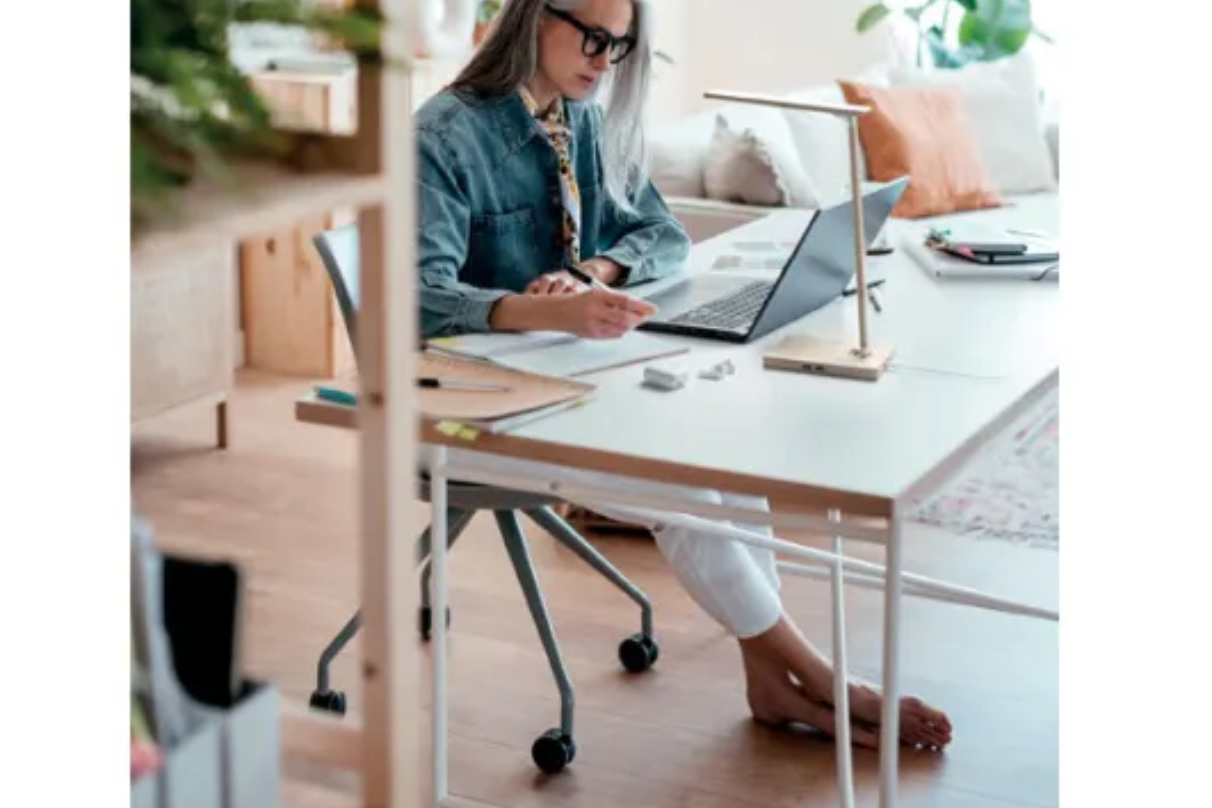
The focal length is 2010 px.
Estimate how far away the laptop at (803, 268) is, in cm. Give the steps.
Opposite edges: (641, 328), (901, 196)
True span across the view: about 40.6 cm
Apparent span = sqrt((901 - 641)^2 + (328 - 196)^2) = 292 px
Distance from the camera = focal length * true span / apparent span = 2010 * 40.6 / 292 = 279.5 cm
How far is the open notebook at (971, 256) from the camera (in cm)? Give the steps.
Opposite edges: (906, 251), (1059, 253)
True span across the view: about 24.2 cm
Apparent span = sqrt((1059 - 906)^2 + (253 - 251)^2) = 153 px
Distance from the camera = focal length * true span / apparent span = 2010 * 24.2 / 153 = 317.9 cm
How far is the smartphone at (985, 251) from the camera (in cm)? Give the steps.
Opposite edges: (943, 250), (1027, 250)
True span across the view: about 13.3 cm
Apparent span = 1027 - 943 = 84 px
Distance from the camera = focal length * true span / apparent span = 2010 * 13.3 / 84 = 318.2 cm
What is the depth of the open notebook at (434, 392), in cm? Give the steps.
Opposite edges: (314, 388), (590, 392)
True span across the view: about 32.1 cm
Apparent span = sqrt((590 - 314)^2 + (392 - 388)^2) = 276 px
Distance from the camera = focal length * true span / apparent span = 2010 * 32.1 / 276 = 233.8 cm
